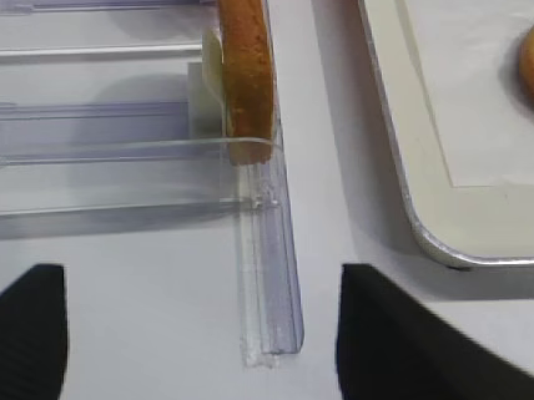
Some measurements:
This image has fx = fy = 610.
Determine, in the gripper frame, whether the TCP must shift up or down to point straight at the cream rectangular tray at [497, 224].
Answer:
Down
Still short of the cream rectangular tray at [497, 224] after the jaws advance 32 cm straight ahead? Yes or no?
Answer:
No
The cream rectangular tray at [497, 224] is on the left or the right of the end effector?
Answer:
Right
